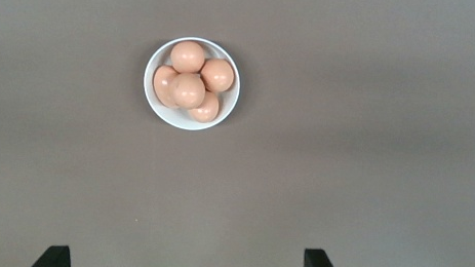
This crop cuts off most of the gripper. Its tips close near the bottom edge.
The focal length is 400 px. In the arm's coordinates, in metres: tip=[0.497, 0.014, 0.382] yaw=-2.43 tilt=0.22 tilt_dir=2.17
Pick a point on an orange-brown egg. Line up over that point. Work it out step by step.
Orange-brown egg: at (218, 74)
Spot straight below the gripper: (211, 69)
Error right in the image ~ 0.008 m
Error up in the image ~ -0.007 m
Image right, in the arm's axes = (cos(yaw), sin(yaw)) = (cos(-2.43), sin(-2.43)) = (-0.757, -0.653)
Image up, in the arm's axes = (-sin(yaw), cos(yaw)) = (0.653, -0.757)
Move = error right * image right + error up * image up = 0.008 * (-0.757, -0.653) + (-0.007) * (0.653, -0.757) = (-0.011, 0.000) m
New position = tip + move = (0.497, 0.014) + (-0.011, 0.000) = (0.486, 0.014) m
Distance to move = sqrt((-0.011)**2 + 0.000**2) = 0.011 m
Lined up already (within 0.02 m)? 0.011 < 0.02, so yes
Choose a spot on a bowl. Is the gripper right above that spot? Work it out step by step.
Bowl: at (179, 118)
Spot straight below the gripper: (211, 69)
Error right in the image ~ -0.044 m
Error up in the image ~ -0.069 m
Image right, in the arm's axes = (cos(yaw), sin(yaw)) = (cos(-2.43), sin(-2.43)) = (-0.757, -0.653)
Image up, in the arm's axes = (-sin(yaw), cos(yaw)) = (0.653, -0.757)
Move = error right * image right + error up * image up = -0.044 * (-0.757, -0.653) + (-0.069) * (0.653, -0.757) = (-0.012, 0.081) m
New position = tip + move = (0.497, 0.014) + (-0.012, 0.081) = (0.485, 0.095) m
Distance to move = sqrt((-0.012)**2 + 0.081**2) = 0.082 m
Lined up (within 0.02 m)? 0.082 >= 0.02, so no
